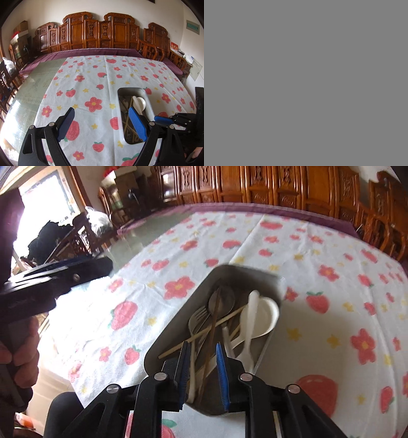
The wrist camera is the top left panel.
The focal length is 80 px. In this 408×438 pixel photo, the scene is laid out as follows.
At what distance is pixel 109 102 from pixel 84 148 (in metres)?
0.203

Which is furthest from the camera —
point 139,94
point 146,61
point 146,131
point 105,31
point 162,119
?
point 105,31

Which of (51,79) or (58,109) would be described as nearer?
(58,109)

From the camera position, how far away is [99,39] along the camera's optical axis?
3.590ft

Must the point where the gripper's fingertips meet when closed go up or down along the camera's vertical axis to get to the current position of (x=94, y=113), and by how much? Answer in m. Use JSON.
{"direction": "down", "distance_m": 0.065}

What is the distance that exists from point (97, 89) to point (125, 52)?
2.980ft

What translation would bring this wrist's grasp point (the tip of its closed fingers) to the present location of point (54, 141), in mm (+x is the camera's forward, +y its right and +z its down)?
(-84, -41, 13)

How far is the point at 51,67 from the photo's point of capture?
1.733ft

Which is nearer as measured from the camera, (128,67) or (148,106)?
(148,106)

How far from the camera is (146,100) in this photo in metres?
0.268

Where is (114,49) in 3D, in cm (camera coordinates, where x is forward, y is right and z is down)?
(108.7, 19.5, -56.1)

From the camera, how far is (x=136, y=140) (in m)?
0.195

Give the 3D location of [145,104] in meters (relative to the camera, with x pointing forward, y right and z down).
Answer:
(0.274, 0.173, 0.071)

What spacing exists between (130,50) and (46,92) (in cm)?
122.4

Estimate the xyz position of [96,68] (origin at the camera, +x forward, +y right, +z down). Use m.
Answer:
(0.493, -0.034, -0.117)

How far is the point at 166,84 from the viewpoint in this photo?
0.399 meters

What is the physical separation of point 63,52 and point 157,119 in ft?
4.475

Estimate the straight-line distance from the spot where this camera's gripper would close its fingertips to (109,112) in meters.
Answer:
0.166

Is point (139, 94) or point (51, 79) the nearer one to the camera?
point (139, 94)

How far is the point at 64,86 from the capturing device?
1.231ft

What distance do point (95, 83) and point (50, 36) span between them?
4.696 feet

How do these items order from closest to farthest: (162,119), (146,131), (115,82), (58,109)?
(146,131), (162,119), (58,109), (115,82)

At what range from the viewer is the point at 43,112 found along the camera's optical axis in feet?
0.862

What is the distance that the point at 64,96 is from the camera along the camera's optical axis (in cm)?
33.1

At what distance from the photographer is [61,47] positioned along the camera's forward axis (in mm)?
1123

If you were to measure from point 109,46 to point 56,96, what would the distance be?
3.752ft

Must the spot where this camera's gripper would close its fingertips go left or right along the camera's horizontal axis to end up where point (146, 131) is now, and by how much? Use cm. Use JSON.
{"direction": "right", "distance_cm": 4.8}
